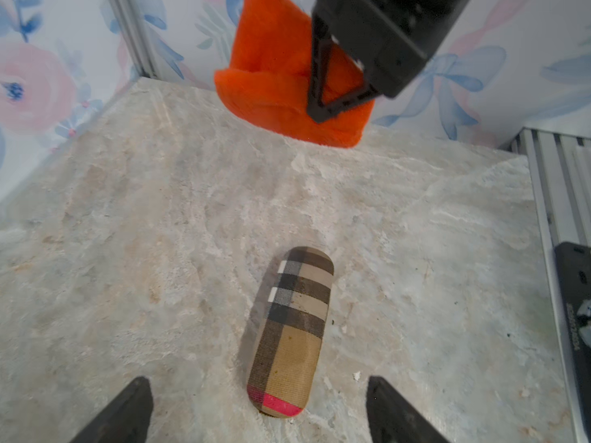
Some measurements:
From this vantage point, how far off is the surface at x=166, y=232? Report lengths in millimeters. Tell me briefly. The camera is separated from the surface at x=166, y=232 by 350 mm.
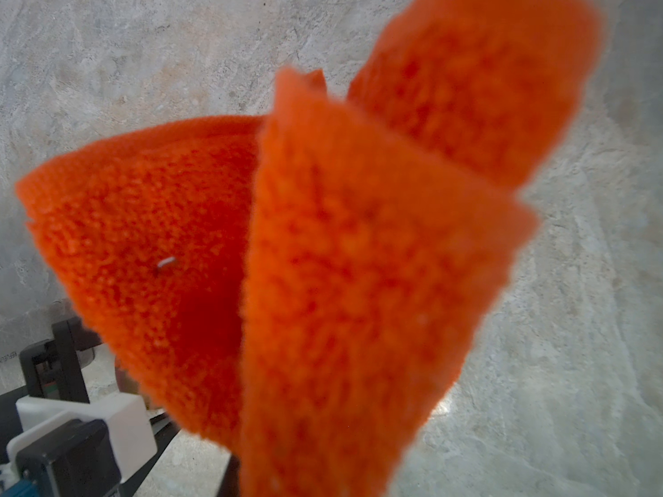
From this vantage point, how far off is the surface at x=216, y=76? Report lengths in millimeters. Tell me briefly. The camera is separated from the surface at x=216, y=76 by 251 mm.
